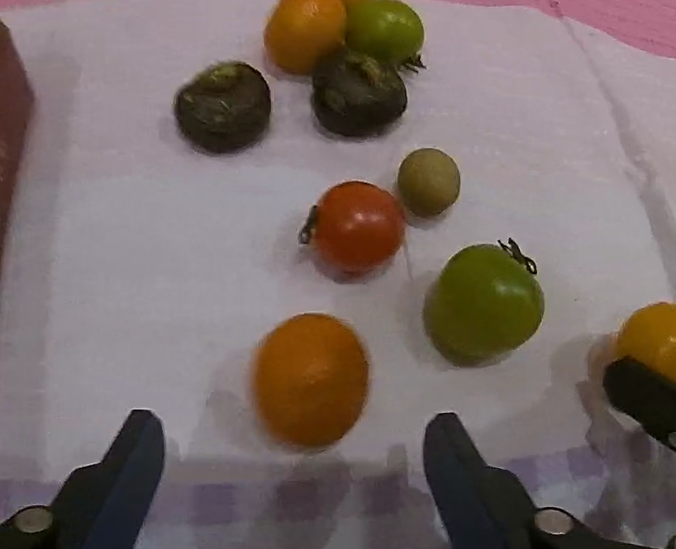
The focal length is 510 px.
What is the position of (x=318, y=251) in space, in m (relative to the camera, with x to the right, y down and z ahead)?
(-0.006, -0.008, 0.169)

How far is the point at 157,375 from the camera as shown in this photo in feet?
0.51

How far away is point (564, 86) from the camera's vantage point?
0.806ft

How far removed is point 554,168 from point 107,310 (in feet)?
0.65

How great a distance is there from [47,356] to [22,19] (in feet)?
0.66

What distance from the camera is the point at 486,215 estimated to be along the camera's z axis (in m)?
0.20

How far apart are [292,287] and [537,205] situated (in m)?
0.11

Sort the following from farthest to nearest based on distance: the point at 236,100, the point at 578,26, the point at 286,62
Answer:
the point at 578,26 → the point at 286,62 → the point at 236,100

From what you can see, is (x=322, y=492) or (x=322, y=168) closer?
(x=322, y=492)

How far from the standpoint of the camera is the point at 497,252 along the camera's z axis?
0.522ft

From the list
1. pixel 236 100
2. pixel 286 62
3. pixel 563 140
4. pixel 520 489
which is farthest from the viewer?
pixel 563 140

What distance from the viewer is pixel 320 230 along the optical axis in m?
0.16

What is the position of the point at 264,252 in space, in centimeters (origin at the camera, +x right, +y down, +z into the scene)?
(-2.6, -0.8, 17.8)

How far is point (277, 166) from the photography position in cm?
19.5

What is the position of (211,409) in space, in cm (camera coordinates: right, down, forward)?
(-3.9, 4.2, 15.2)

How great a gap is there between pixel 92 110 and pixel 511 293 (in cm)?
18.4

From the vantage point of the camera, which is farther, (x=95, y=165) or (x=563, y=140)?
(x=563, y=140)

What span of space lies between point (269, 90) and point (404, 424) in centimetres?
13.5

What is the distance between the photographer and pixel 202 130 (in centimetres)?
18.2

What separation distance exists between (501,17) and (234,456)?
273mm

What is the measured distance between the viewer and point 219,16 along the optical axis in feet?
0.76

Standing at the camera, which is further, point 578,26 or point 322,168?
point 578,26

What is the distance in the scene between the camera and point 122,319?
0.525 ft
